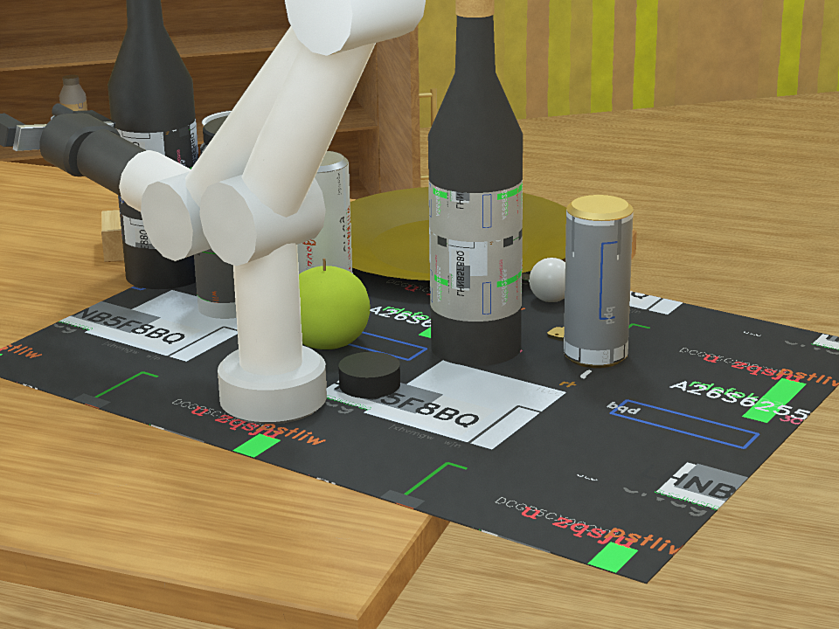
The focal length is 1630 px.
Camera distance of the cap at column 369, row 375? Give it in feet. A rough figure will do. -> 4 ft
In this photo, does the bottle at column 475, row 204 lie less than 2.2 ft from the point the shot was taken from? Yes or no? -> No
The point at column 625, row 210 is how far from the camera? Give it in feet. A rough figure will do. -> 4 ft
